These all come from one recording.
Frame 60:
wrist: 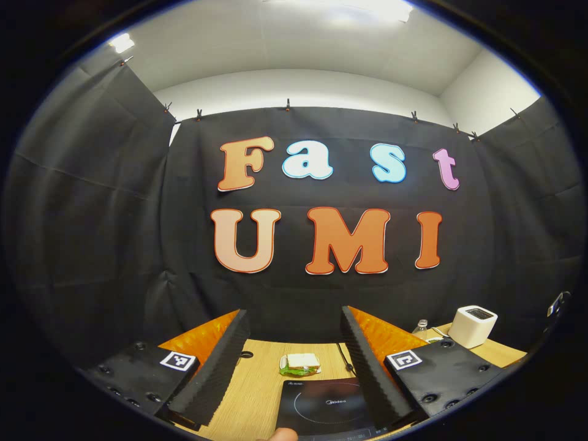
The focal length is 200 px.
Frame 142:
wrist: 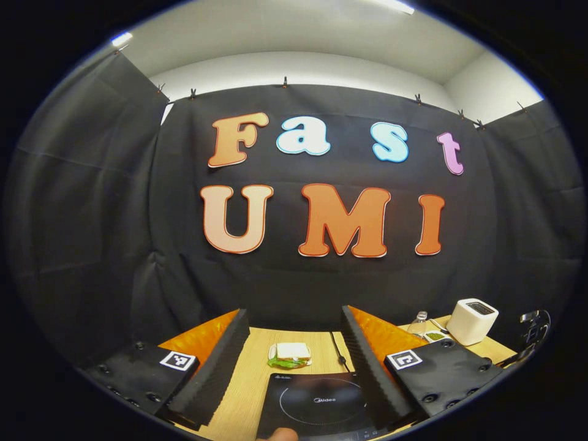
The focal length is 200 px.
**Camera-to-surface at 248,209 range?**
Depth: 79.1 centimetres.

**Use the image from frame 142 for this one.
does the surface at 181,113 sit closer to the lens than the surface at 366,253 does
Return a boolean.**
false

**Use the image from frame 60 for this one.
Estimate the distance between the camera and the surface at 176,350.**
Roughly 6.7 centimetres.

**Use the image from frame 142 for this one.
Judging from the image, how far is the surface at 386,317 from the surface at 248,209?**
Around 82.9 centimetres.

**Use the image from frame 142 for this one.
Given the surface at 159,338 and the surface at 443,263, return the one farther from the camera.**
That would be the surface at 443,263.

